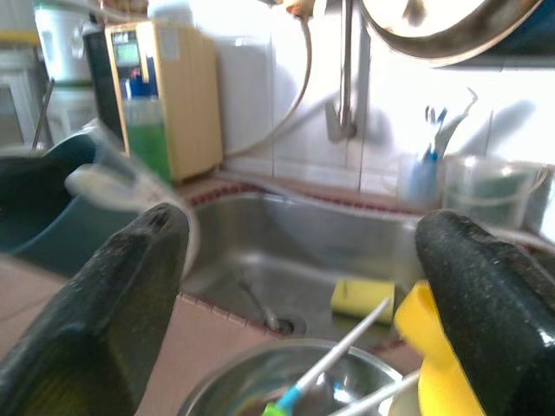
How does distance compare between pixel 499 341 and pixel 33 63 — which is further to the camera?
pixel 33 63

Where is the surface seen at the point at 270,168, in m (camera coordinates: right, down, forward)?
(-0.012, -0.073, 0.733)

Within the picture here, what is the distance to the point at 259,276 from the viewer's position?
658mm

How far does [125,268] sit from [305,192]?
57.6cm

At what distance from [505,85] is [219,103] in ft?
1.68

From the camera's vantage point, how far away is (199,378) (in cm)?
24.6

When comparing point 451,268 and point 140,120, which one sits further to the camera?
point 140,120

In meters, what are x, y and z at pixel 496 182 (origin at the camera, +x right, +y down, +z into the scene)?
(0.272, -0.026, 0.429)

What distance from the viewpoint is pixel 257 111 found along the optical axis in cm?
70.9

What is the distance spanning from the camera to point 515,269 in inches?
2.52

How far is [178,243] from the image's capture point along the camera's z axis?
0.09 meters

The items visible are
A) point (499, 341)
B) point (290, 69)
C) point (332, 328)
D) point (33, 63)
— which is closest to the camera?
point (499, 341)

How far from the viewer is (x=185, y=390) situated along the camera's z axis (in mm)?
236

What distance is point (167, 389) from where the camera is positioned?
0.24 metres

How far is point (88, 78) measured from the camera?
777 mm

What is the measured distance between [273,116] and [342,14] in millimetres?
223

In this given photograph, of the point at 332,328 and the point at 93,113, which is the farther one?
the point at 93,113

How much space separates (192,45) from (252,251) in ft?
1.31

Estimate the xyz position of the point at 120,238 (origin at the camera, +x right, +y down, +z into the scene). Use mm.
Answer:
(-32, 7, 72)

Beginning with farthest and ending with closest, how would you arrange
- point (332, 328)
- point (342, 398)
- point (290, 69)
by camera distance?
point (290, 69) → point (332, 328) → point (342, 398)

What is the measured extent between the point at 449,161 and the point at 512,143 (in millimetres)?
116

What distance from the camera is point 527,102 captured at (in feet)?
1.56

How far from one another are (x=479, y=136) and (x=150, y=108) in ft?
1.63
